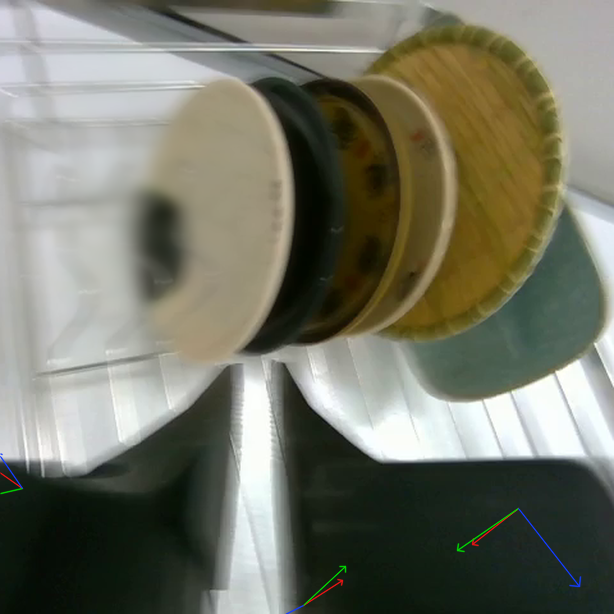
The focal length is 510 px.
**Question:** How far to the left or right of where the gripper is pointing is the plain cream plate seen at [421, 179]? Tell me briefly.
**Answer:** Roughly 7.6 centimeters right for the plain cream plate seen at [421, 179].

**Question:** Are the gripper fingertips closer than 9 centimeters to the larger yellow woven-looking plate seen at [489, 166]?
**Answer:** no

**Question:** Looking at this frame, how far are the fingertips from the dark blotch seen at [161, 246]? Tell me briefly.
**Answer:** 14.9 centimeters, roughly.

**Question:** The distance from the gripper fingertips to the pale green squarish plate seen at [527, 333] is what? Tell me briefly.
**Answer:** 17.9 centimeters.

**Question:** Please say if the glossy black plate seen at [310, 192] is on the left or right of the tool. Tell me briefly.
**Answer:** For the glossy black plate seen at [310, 192], it's right.

